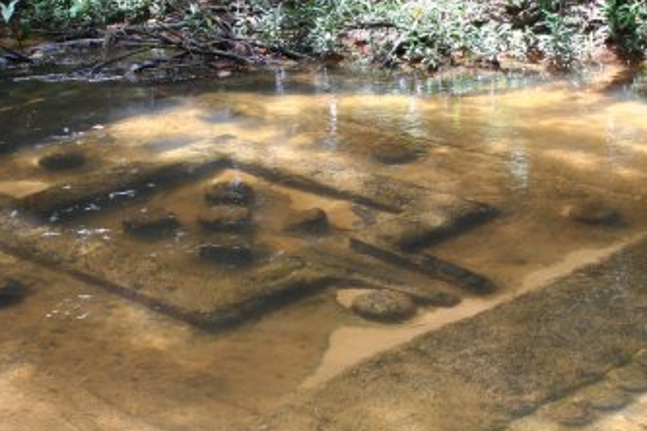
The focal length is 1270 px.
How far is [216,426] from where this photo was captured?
253cm

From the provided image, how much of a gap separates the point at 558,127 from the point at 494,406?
1.91 metres

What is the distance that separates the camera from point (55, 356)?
2.82 metres

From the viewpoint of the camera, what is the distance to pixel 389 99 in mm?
4716

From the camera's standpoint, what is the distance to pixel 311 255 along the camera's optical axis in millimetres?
3304

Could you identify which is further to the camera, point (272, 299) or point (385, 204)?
point (385, 204)

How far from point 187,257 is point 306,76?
190cm

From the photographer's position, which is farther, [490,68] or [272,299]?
[490,68]

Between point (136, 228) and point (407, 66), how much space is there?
1964mm

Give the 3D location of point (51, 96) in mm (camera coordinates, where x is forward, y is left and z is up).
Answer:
(4863, 1045, 459)

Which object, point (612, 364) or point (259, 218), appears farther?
point (259, 218)

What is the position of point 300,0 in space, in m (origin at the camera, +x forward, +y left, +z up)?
(5.74, 0.11, 0.97)

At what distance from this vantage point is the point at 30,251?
3.37m

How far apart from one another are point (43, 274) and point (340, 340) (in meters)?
0.84

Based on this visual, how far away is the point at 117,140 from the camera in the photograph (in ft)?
14.0

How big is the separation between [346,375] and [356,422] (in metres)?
0.20

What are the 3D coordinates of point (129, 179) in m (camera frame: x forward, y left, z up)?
(3.89, 0.60, 0.11)

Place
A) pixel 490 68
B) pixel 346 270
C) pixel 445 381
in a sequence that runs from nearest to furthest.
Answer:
1. pixel 445 381
2. pixel 346 270
3. pixel 490 68

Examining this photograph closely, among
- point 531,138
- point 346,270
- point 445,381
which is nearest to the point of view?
point 445,381

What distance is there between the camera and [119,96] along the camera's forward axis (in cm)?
486

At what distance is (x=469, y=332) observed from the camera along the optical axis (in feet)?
9.43

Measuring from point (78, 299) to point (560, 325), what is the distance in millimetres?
1152

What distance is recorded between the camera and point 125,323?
9.72ft
